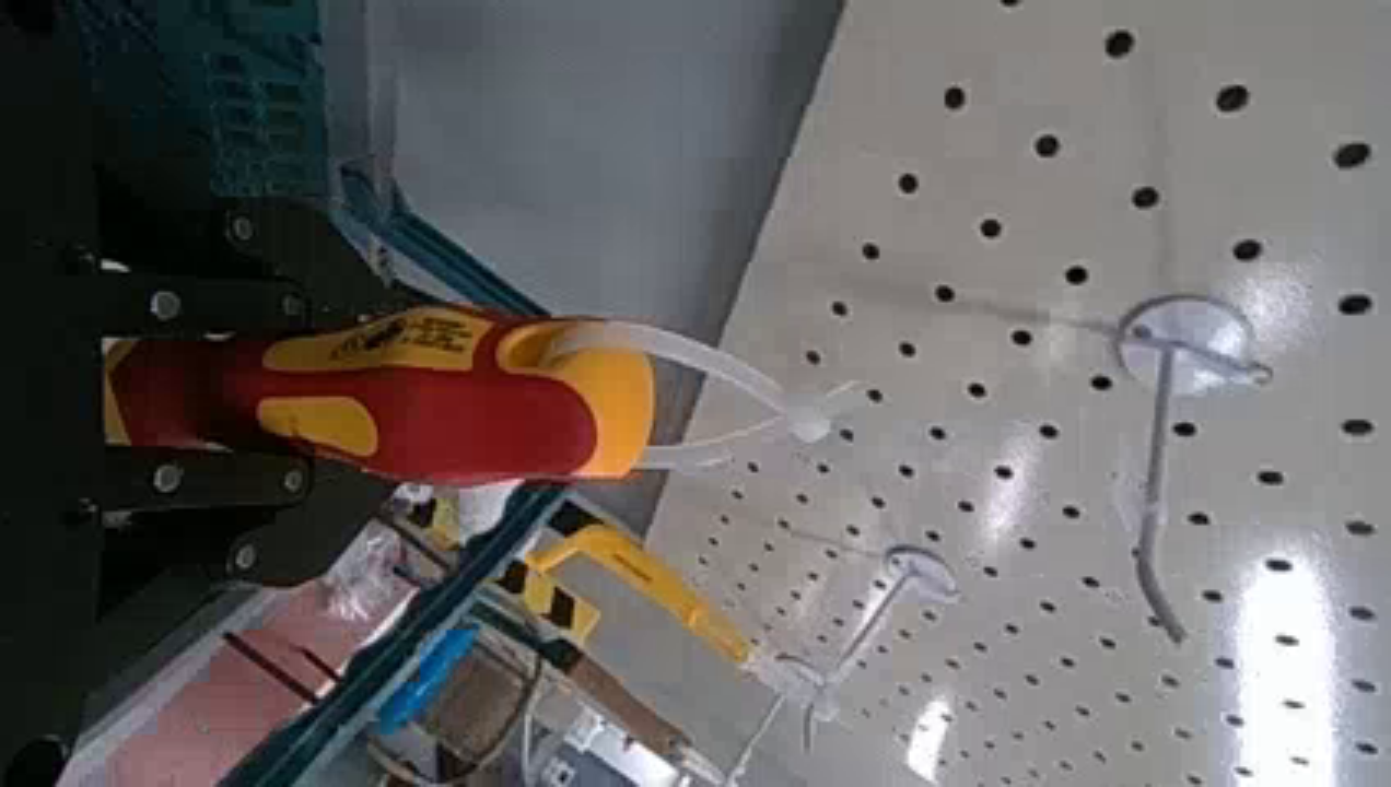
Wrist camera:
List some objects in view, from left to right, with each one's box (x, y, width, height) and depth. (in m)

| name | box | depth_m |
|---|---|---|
| yellow tool | [525, 521, 226, 145] | 0.319 |
| white pegboard | [650, 0, 741, 787] | 0.214 |
| white pegboard hook | [804, 544, 157, 207] | 0.340 |
| white pegboard hook | [1119, 295, 154, 348] | 0.207 |

